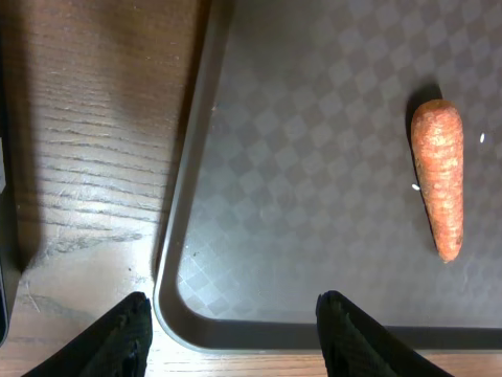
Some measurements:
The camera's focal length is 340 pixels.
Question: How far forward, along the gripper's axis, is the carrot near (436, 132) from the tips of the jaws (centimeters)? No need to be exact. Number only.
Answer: 11

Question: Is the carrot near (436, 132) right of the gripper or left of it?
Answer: right

